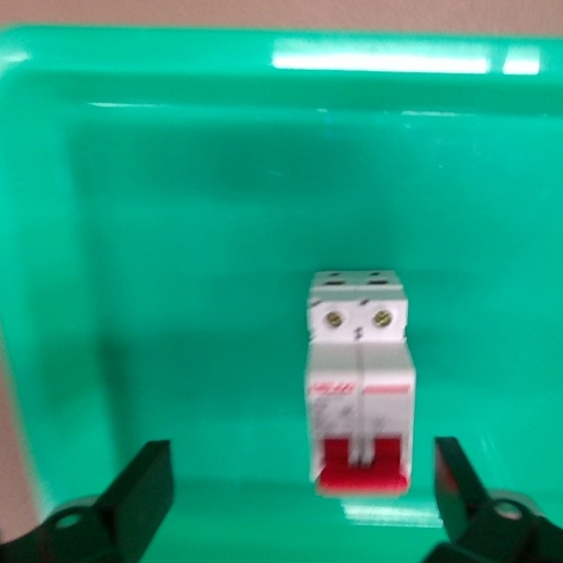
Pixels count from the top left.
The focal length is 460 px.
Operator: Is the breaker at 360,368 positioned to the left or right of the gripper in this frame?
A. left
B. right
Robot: B.
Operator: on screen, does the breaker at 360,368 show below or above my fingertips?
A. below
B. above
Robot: B.
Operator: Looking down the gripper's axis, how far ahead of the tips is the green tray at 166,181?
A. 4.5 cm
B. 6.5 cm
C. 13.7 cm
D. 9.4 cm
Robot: A.
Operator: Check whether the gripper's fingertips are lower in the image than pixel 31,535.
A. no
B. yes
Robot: A.
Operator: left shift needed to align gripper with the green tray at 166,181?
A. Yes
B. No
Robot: A.
